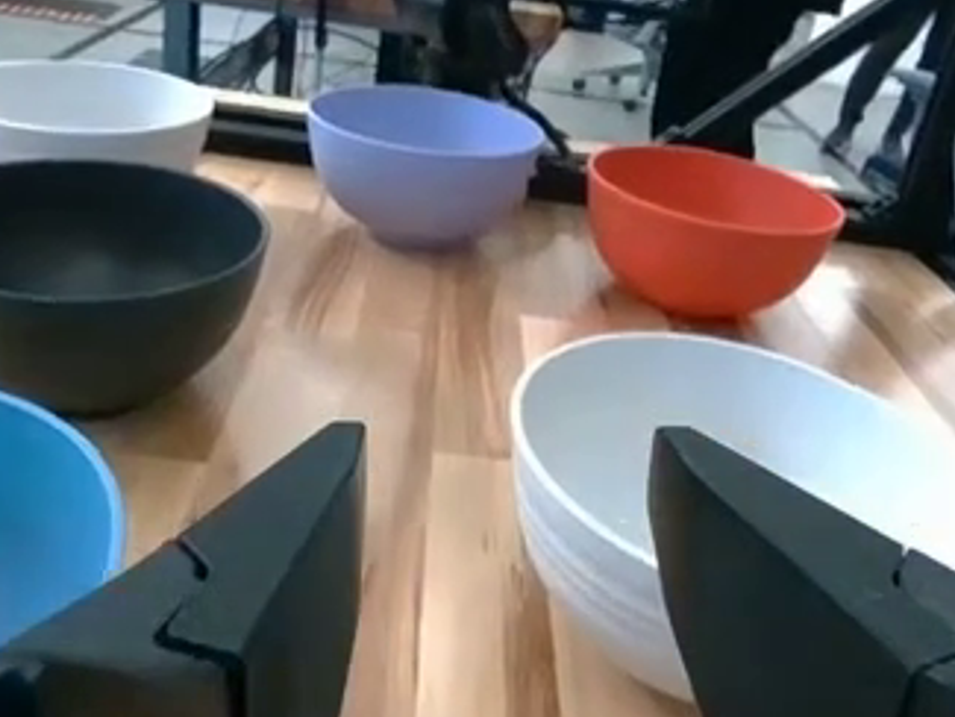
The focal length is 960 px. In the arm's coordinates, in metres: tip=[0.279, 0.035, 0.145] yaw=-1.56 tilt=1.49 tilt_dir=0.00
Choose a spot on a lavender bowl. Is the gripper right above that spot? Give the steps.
Lavender bowl: at (395, 171)
Going straight down, the gripper lands: below the image
Error right in the image ≈ -0.023 m
Error up in the image ≈ 0.423 m
Image right, in the arm's axes = (cos(yaw), sin(yaw)) = (cos(-1.56), sin(-1.56)) = (0.011, -1.000)
Image up, in the arm's axes = (-sin(yaw), cos(yaw)) = (1.000, 0.011)
Move = error right * image right + error up * image up = -0.023 * (0.011, -1.000) + 0.423 * (1.000, 0.011) = (0.423, 0.028) m
Target = tip + move = (0.279, 0.035) + (0.423, 0.028) = (0.702, 0.063) m
Length of the move = sqrt(0.423^2 + 0.028^2) = 0.424 m
Lined up (within 0.02 m)? 0.424 >= 0.02, so no
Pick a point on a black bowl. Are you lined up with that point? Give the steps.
Black bowl: at (69, 265)
Going straight down, the gripper lands: below the image
Error right in the image ≈ -0.165 m
Error up in the image ≈ 0.310 m
Image right, in the arm's axes = (cos(yaw), sin(yaw)) = (cos(-1.56), sin(-1.56)) = (0.011, -1.000)
Image up, in the arm's axes = (-sin(yaw), cos(yaw)) = (1.000, 0.011)
Move = error right * image right + error up * image up = -0.165 * (0.011, -1.000) + 0.310 * (1.000, 0.011) = (0.308, 0.168) m
Target = tip + move = (0.279, 0.035) + (0.308, 0.168) = (0.587, 0.203) m
Length of the move = sqrt(0.308^2 + 0.168^2) = 0.351 m
Lined up (within 0.02 m)? 0.351 >= 0.02, so no
